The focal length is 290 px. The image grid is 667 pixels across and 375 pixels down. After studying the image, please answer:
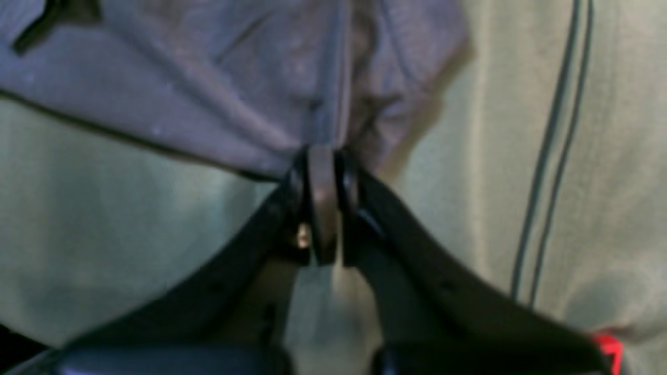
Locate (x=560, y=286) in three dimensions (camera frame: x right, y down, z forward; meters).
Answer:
(0.092, 0.040, 0.115)

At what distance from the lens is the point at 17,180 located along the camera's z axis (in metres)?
0.14

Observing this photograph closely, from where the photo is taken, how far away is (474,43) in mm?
113

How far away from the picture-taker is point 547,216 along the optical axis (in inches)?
4.50

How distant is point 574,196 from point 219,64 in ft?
0.50

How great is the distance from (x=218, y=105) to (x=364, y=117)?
6.0 centimetres

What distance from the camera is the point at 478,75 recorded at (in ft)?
0.37

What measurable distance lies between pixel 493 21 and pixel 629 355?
148 mm

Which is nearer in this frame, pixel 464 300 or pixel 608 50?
pixel 464 300

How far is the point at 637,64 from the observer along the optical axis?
0.11 m

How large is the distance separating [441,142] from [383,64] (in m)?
0.04

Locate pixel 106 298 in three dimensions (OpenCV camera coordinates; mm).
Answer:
(-110, 53, 137)

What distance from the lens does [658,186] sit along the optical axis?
4.34 inches

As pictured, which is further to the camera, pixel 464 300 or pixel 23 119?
pixel 23 119

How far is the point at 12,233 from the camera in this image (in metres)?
0.14

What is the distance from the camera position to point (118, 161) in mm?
130

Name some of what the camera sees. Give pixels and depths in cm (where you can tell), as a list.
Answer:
- grey t-shirt [208, 77]: 11.8 cm
- thin cable [543, 156]
